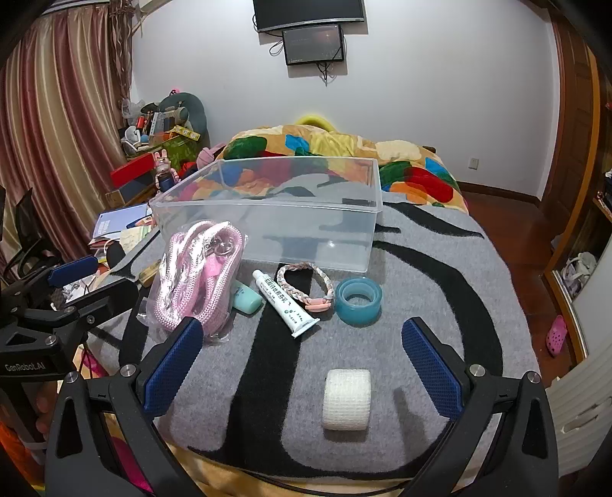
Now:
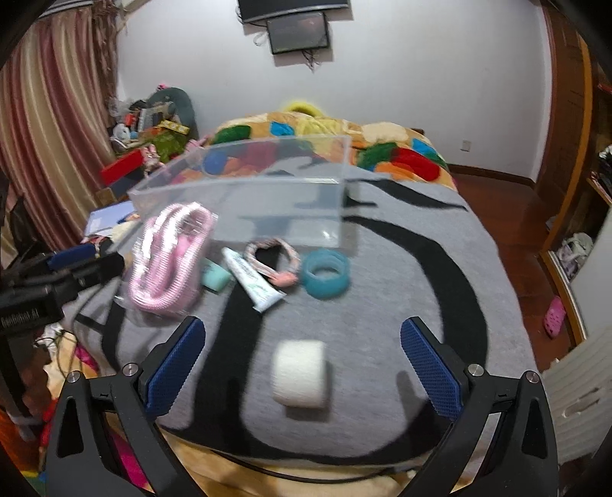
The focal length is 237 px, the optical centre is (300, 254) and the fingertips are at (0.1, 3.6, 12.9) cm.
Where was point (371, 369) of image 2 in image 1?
[402, 393]
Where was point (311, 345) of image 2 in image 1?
[358, 374]
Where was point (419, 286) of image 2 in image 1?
[443, 313]
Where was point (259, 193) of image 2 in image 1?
[285, 213]
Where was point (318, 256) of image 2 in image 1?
[351, 283]
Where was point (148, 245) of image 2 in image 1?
[174, 262]
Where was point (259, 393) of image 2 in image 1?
[299, 418]
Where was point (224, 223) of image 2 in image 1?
[251, 243]
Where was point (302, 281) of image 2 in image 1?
[335, 307]
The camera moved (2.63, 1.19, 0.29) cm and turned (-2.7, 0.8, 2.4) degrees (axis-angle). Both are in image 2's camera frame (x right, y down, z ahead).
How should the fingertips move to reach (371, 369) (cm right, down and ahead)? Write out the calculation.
Same point in image 1: (402, 393)
Lens distortion: too large to triangulate
Estimated depth ≈ 13.2 cm
Right of the camera ≈ 4.5 cm
Down from the camera ≈ 7.3 cm
Offset = (right, down, depth) - fingertips = (4.5, 7.3, 13.2) - (0.1, 3.6, 12.9) = (4.4, 3.7, 0.3) cm
Between the fingers? no
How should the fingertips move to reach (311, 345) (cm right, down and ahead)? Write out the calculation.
Same point in image 1: (358, 374)
Lens distortion: too large to triangulate
Estimated depth ≈ 11.3 cm
Right of the camera ≈ 0.6 cm
Down from the camera ≈ 4.6 cm
Offset = (right, down, depth) - fingertips = (0.6, 4.6, 11.3) - (0.1, 3.6, 12.9) = (0.5, 1.0, -1.6) cm
Between the fingers? yes
